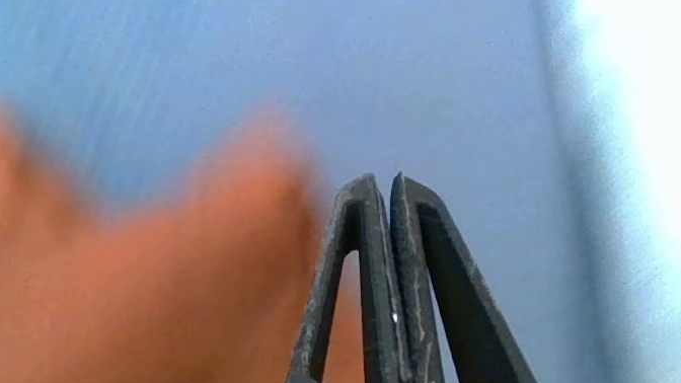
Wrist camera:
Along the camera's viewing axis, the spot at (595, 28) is 26 cm out.
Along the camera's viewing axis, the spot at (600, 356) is 20 cm out.
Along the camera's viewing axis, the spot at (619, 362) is 20 cm out.
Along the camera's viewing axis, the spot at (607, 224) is 22 cm out.
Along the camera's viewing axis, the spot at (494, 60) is 26 cm out.
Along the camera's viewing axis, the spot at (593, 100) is 25 cm out.
